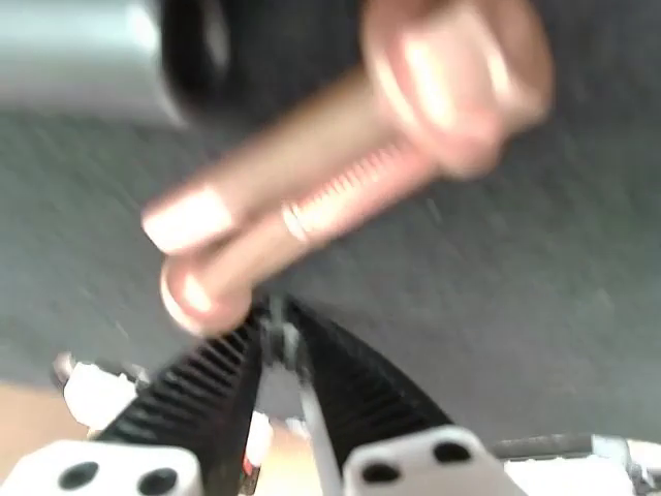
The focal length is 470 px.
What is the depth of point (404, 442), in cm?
7.9
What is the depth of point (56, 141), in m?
0.11
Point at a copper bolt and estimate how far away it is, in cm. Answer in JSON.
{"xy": [455, 78], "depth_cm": 6.1}
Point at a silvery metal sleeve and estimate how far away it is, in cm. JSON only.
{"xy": [140, 61], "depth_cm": 6.5}
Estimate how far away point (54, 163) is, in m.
0.11
